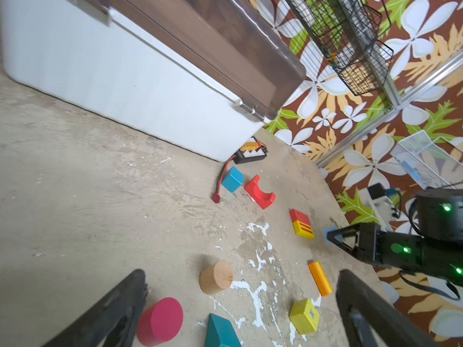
To line the red arch block at (264, 199) up horizontally with the pink cylinder at (160, 323) in the image, which way should it slide, left or right? left
Would it be wrong to say the gripper is to the left of the red arch block at (264, 199) in the wrist camera image? no
Moving at the same steady speed straight from the camera, which could the gripper reach first, the red arch block at (264, 199) or the pink cylinder at (160, 323)? the pink cylinder
Would a student be correct in claiming the camera is closer to the pink cylinder at (160, 323) than to the red arch block at (264, 199)? yes
